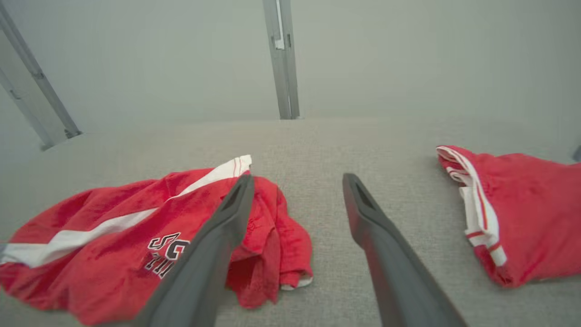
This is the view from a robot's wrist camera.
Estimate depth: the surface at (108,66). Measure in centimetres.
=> Roughly 81.2 centimetres.
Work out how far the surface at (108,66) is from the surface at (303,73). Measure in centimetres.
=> Roughly 73.2 centimetres.
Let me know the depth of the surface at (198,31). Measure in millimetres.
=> Roughly 687 millimetres.
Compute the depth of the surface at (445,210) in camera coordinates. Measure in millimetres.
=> Roughly 229 millimetres.
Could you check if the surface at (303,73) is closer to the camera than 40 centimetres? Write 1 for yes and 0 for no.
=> 0
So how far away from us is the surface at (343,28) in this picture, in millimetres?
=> Roughly 620 millimetres.
